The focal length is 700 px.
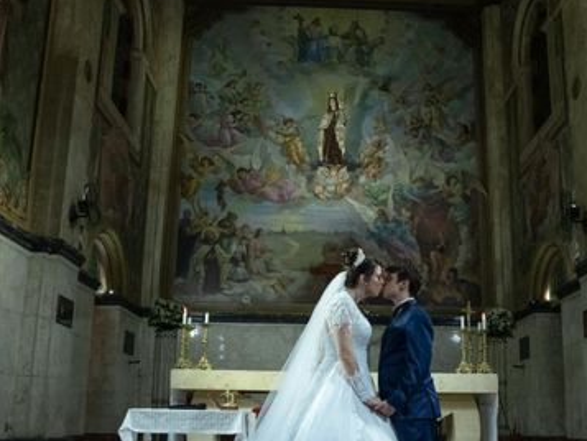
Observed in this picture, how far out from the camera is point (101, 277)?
13.9 m

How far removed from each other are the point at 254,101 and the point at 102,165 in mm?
5050

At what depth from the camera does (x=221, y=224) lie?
1624 centimetres

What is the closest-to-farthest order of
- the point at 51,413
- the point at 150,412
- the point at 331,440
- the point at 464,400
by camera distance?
1. the point at 331,440
2. the point at 150,412
3. the point at 464,400
4. the point at 51,413

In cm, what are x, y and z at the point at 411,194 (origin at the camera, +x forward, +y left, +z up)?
(1627, -279, 59)

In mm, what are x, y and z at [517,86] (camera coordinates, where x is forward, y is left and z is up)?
(15705, -5081, 3034)

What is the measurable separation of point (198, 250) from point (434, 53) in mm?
7671

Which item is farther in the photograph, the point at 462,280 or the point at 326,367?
the point at 462,280

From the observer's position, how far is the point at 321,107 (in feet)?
56.1

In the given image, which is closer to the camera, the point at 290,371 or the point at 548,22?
the point at 290,371

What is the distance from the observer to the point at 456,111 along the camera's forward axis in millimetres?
17061

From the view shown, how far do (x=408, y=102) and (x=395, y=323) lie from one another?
13.5m

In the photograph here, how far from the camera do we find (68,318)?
10741 millimetres

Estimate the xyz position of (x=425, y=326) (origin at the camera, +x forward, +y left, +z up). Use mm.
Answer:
(4209, -813, -655)

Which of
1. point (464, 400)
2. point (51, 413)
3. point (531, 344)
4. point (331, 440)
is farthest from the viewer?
point (531, 344)

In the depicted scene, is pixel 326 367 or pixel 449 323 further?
pixel 449 323

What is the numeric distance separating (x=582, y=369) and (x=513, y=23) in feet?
29.0

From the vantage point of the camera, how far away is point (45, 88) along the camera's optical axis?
1103 centimetres

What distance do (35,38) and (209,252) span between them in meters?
6.44

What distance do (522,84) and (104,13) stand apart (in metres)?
8.69

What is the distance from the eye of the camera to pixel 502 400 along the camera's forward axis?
14.6m

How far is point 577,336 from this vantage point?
11060 mm

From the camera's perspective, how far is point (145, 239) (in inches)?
621
